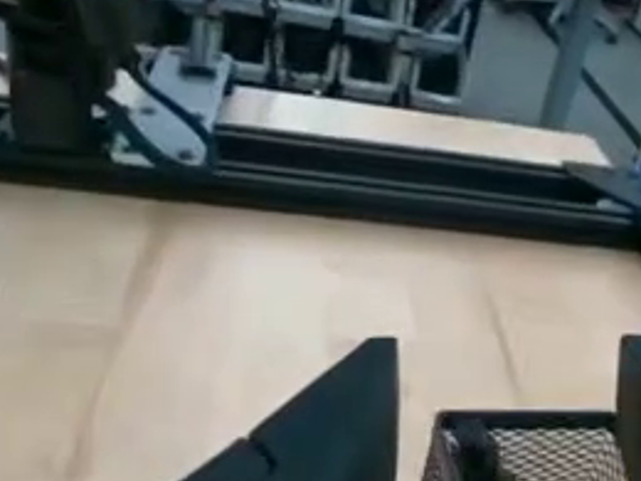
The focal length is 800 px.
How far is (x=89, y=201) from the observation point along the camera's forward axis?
1.518 feet

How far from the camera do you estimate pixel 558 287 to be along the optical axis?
444 mm

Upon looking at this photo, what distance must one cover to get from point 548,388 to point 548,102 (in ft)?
7.394

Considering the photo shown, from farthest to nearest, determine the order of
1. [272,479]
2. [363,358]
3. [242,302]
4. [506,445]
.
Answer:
[242,302] > [506,445] > [363,358] > [272,479]

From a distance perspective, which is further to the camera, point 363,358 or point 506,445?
point 506,445

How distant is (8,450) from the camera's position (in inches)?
12.09

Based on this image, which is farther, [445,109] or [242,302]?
[445,109]

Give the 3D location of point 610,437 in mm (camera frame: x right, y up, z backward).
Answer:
(77, -53, -205)

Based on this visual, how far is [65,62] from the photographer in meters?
0.444

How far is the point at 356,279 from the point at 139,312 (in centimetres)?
11.2

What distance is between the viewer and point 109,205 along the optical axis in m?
0.460

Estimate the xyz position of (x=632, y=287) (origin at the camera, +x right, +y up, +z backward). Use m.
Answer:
(0.185, -0.028, -0.453)

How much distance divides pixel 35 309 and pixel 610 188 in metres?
0.353

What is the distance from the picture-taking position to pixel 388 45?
2036 millimetres

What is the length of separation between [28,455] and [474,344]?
0.202 meters

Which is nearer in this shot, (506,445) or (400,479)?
(506,445)

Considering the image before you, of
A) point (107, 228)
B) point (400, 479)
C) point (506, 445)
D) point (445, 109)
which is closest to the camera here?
point (506, 445)

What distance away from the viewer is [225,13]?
6.629 feet

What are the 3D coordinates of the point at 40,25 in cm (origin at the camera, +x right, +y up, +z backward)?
(-14.1, 11.0, -42.8)

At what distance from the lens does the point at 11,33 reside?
440 millimetres

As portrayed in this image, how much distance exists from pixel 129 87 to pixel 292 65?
1.588m

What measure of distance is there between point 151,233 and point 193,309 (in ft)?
0.230

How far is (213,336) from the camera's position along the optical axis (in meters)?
0.375
